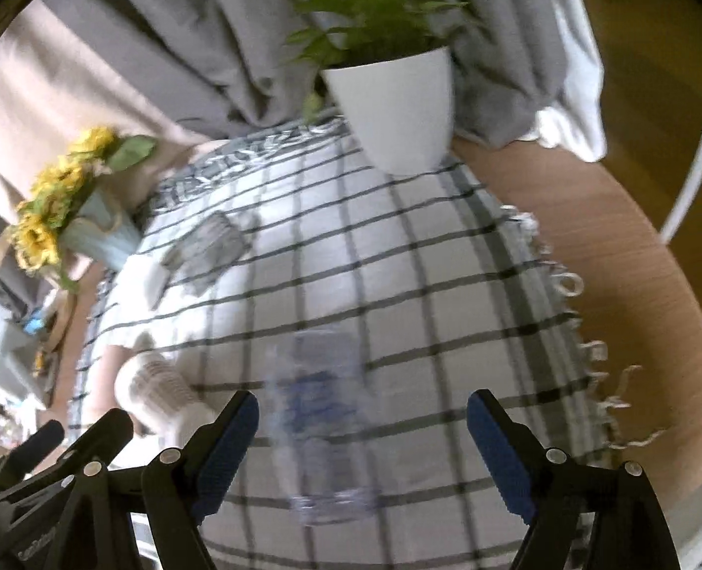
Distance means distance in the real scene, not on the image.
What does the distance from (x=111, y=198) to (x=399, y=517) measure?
62.7cm

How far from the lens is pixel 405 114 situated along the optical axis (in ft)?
0.912

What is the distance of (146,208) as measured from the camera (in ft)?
1.726

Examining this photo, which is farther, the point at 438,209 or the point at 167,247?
the point at 167,247

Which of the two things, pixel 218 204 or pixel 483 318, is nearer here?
pixel 483 318

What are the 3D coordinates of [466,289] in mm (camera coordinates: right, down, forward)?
(97, 2, 245)

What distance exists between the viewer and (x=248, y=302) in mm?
314

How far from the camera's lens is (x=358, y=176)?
0.378 metres

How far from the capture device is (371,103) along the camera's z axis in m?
0.271

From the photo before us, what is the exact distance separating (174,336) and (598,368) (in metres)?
0.436

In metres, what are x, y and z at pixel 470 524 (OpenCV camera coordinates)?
(0.079, 0.158, 0.144)

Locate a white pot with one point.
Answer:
(397, 106)

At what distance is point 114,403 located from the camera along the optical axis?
23.1 cm

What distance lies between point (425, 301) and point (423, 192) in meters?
0.142

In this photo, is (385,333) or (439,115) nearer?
(385,333)

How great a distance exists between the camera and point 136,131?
40.9 centimetres

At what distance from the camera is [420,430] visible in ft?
0.636

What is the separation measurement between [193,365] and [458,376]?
0.866 ft
